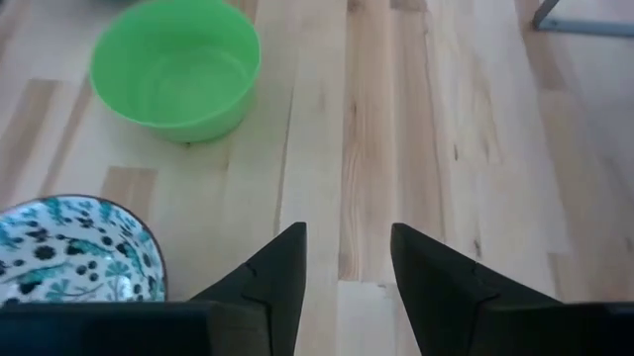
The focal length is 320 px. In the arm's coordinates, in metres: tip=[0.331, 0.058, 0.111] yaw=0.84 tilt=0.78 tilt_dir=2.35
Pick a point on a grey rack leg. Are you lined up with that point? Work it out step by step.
Grey rack leg: pixel (545, 24)
Where the gripper would land if lowered straight down: (324, 279)
Offset right in the picture ≈ 0.222 m
Offset up in the picture ≈ 0.244 m
Picture right, in the arm's axes = (cos(yaw), sin(yaw)) = (cos(0.84), sin(0.84)) = (0.667, 0.745)
Picture up, in the arm's axes = (-sin(yaw), cos(yaw)) = (-0.745, 0.667)
Move = offset right · picture right + offset up · picture up = 0.222 · (0.667, 0.745) + 0.244 · (-0.745, 0.667) = (-0.034, 0.328) m
Target = tip + move = (0.331, 0.058) + (-0.034, 0.328) = (0.297, 0.386) m
Length of the move = √((-0.034)² + 0.328²) = 0.330 m
Lined up (within 0.02 m)? 0.330 ≥ 0.02, so no
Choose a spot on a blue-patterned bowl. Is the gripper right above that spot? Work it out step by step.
Blue-patterned bowl: pixel (80, 251)
Where the gripper would land if lowered straight down: (324, 279)
Offset right in the picture ≈ -0.154 m
Offset up in the picture ≈ 0.012 m
Picture right, in the arm's axes = (cos(yaw), sin(yaw)) = (cos(0.84), sin(0.84)) = (0.667, 0.745)
Picture up, in the arm's axes = (-sin(yaw), cos(yaw)) = (-0.745, 0.667)
Move = offset right · picture right + offset up · picture up = -0.154 · (0.667, 0.745) + 0.012 · (-0.745, 0.667) = (-0.112, -0.107) m
Target = tip + move = (0.331, 0.058) + (-0.112, -0.107) = (0.219, -0.049) m
Length of the move = √((-0.112)² + (-0.107)²) = 0.155 m
Lined up (within 0.02 m)? 0.155 ≥ 0.02, so no
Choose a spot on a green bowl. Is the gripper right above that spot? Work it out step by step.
Green bowl: pixel (174, 65)
Where the gripper would land if lowered straight down: (324, 279)
Offset right in the picture ≈ -0.129 m
Offset up in the picture ≈ 0.173 m
Picture right, in the arm's axes = (cos(yaw), sin(yaw)) = (cos(0.84), sin(0.84)) = (0.667, 0.745)
Picture up, in the arm's axes = (-sin(yaw), cos(yaw)) = (-0.745, 0.667)
Move = offset right · picture right + offset up · picture up = -0.129 · (0.667, 0.745) + 0.173 · (-0.745, 0.667) = (-0.215, 0.019) m
Target = tip + move = (0.331, 0.058) + (-0.215, 0.019) = (0.116, 0.077) m
Length of the move = √((-0.215)² + 0.019²) = 0.216 m
Lined up (within 0.02 m)? 0.216 ≥ 0.02, so no
